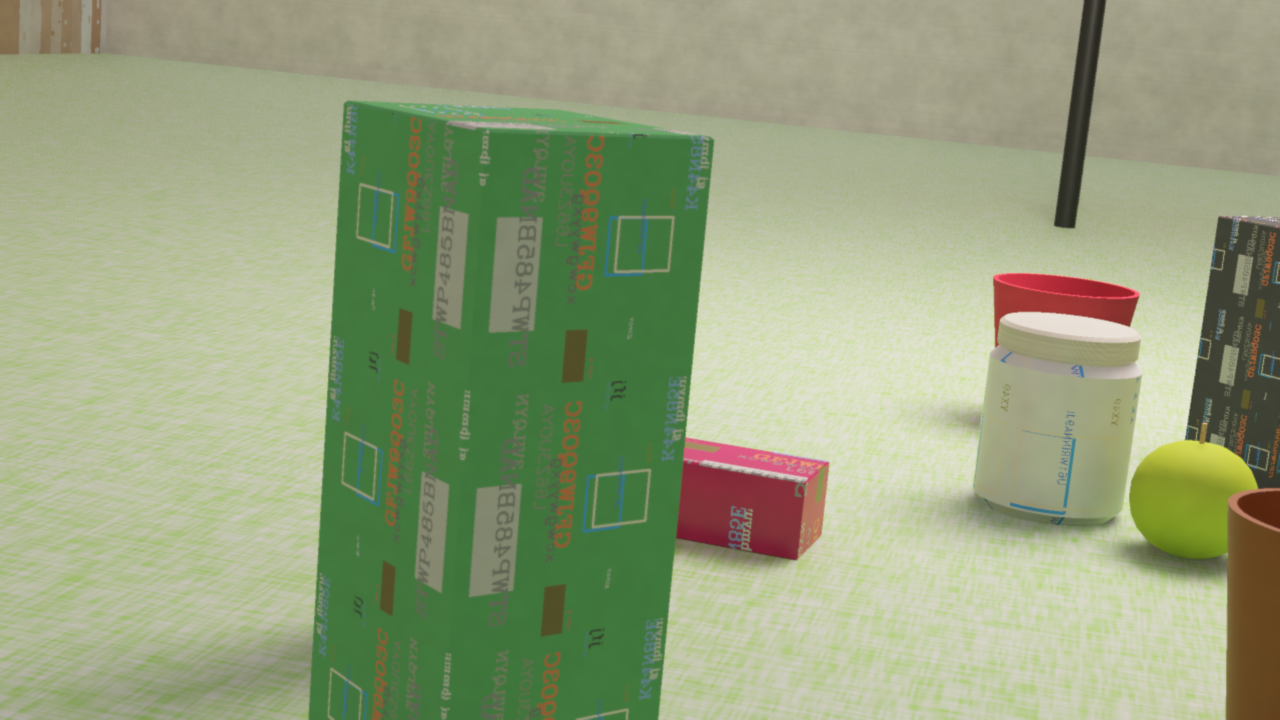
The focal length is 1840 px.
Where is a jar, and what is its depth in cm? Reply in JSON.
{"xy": [1058, 419], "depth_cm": 92.5}
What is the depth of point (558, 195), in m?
0.447
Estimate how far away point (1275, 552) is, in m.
0.616
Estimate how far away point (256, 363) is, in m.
1.150
